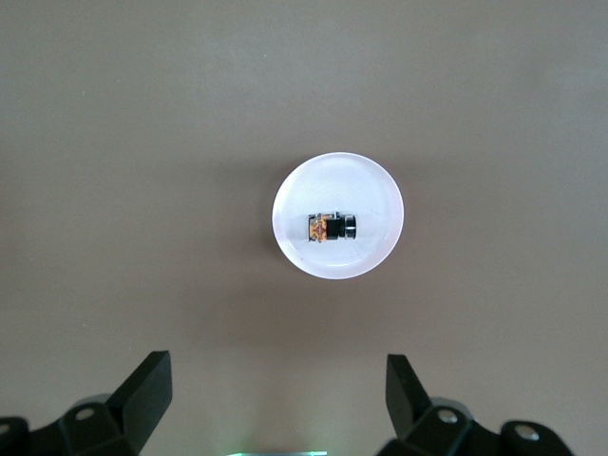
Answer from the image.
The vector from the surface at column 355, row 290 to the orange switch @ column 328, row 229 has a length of 12.3cm.
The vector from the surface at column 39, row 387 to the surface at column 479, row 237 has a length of 74.5cm.
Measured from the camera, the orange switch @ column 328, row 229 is 50.4cm away.
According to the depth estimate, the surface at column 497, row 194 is 53.2cm from the camera.
